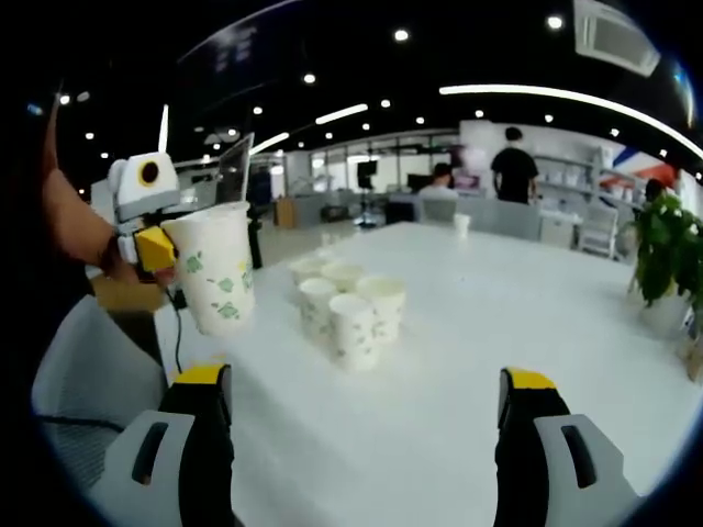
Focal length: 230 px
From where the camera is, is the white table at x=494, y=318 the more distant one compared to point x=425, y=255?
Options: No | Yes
No
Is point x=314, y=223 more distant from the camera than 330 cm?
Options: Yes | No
Yes
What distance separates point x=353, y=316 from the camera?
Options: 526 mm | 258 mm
258 mm
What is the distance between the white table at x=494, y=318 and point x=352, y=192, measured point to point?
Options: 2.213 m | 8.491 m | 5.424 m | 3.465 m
5.424 m
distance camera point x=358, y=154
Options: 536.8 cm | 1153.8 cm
536.8 cm
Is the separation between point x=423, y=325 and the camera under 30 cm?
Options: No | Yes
No
